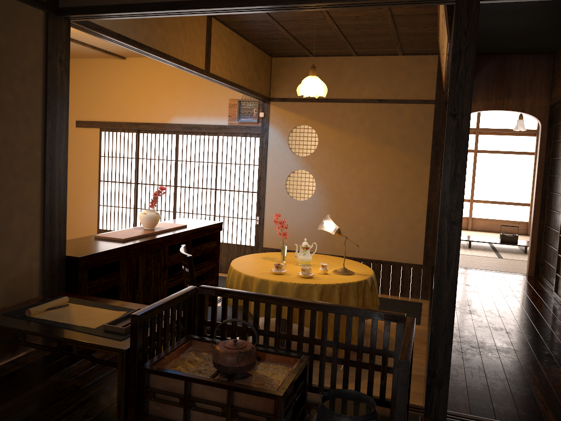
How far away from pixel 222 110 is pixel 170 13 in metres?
4.10

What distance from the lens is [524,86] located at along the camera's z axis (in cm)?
565

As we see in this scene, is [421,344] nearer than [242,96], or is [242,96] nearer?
[421,344]

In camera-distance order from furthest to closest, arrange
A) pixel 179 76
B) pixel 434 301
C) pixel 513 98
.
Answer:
pixel 179 76
pixel 513 98
pixel 434 301

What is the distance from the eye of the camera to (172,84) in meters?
7.05

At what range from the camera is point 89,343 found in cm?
222

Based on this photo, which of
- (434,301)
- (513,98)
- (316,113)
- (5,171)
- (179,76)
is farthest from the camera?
(179,76)

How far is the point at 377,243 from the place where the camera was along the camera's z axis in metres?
6.27

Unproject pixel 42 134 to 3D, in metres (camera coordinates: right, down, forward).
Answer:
(-1.41, -0.37, 2.88)

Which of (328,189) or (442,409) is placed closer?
(442,409)

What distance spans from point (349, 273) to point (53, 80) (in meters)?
2.72

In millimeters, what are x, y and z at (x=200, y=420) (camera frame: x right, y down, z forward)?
(-334, 937, 2034)

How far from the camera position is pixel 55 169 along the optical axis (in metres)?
2.98

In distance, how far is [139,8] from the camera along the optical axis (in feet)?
8.97

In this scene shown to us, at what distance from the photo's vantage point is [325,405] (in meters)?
2.09

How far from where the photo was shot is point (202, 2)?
2614 mm

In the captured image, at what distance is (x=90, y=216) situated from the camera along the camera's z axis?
299 inches

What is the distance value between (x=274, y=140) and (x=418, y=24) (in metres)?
2.54

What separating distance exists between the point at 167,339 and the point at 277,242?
430cm

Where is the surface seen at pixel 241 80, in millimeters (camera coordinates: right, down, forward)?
(-449, -1344, 5649)

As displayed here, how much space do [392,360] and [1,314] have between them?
301 centimetres

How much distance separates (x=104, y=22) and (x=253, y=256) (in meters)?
2.48
